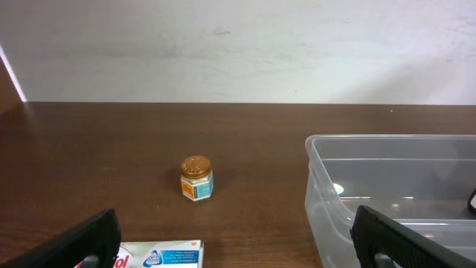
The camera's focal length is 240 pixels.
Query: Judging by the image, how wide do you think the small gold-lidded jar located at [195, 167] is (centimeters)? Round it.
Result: 4 centimeters
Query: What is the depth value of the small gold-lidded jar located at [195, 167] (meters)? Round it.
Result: 0.32 meters
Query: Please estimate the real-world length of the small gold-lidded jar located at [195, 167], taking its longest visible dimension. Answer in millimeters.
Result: 61 millimeters
